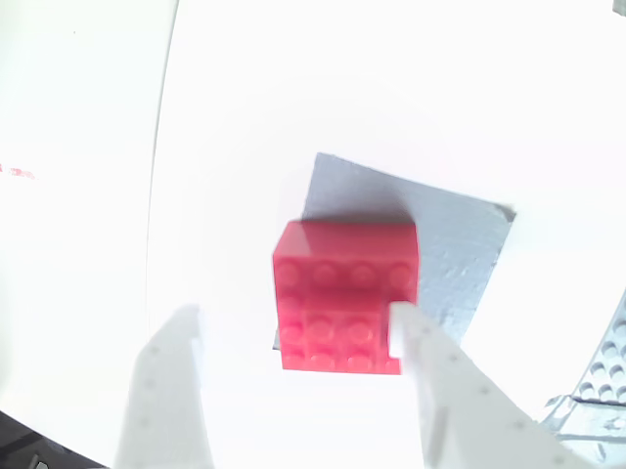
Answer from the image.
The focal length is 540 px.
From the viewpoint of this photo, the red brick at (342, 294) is twelve centimetres away.
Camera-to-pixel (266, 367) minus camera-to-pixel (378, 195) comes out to two centimetres.
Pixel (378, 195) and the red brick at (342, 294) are three centimetres apart.
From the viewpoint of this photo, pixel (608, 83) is twelve centimetres away.
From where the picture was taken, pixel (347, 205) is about fourteen centimetres away.
